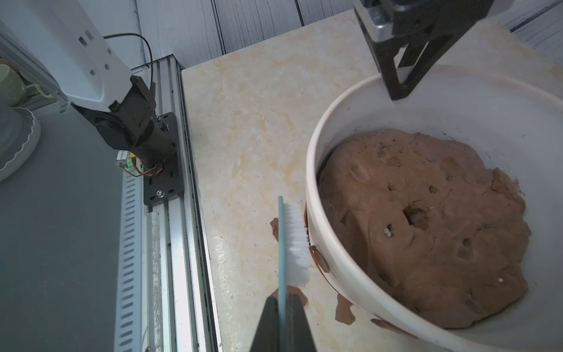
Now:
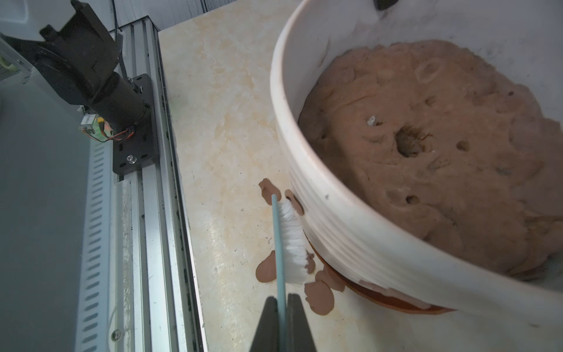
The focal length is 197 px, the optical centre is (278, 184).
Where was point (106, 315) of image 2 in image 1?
[139, 333]
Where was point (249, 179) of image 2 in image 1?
[261, 217]
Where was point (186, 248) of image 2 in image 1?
[207, 277]
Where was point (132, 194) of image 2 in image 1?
[160, 225]
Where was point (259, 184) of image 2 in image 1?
[271, 223]
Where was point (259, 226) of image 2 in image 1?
[270, 261]
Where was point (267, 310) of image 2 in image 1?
on the gripper
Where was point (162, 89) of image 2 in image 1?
[185, 125]
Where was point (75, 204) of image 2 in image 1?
[110, 230]
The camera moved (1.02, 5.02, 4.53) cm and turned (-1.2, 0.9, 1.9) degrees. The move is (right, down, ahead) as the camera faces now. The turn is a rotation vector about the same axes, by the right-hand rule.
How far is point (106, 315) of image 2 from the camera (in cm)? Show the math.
Same point in image 1: (139, 333)
Lens distortion: small, but non-square pixels can throw off triangulation
Depth ≈ 23.3 cm
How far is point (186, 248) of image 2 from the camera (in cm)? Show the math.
Same point in image 1: (207, 277)
Lens distortion: small, but non-square pixels can throw off triangulation
Depth ≈ 25.3 cm
